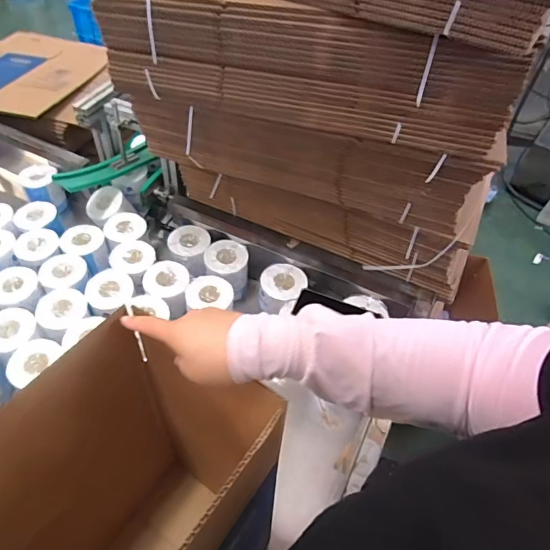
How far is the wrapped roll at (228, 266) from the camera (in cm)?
93.2
